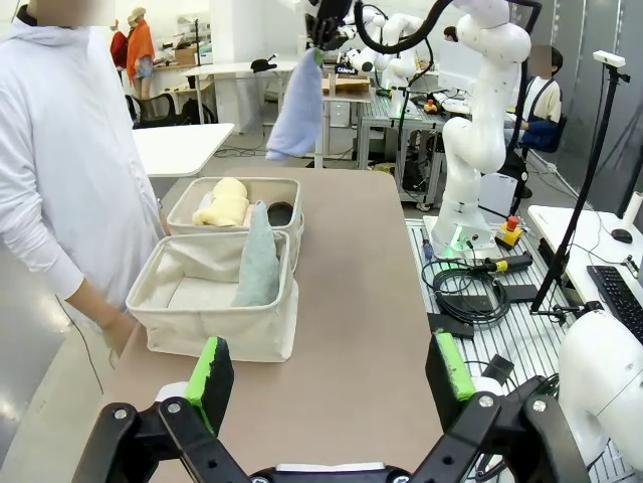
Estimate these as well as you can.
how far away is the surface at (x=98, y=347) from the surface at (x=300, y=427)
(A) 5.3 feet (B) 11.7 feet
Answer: (A) 5.3 feet
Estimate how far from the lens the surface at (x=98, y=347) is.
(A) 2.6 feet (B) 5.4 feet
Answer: (B) 5.4 feet
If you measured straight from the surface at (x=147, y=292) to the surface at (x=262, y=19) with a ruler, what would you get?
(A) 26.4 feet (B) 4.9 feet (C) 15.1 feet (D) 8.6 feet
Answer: (C) 15.1 feet
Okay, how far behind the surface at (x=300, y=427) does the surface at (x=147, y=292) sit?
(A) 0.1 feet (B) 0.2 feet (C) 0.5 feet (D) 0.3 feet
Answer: (C) 0.5 feet
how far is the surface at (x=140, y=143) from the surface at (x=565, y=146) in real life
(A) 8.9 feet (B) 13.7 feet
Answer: (B) 13.7 feet
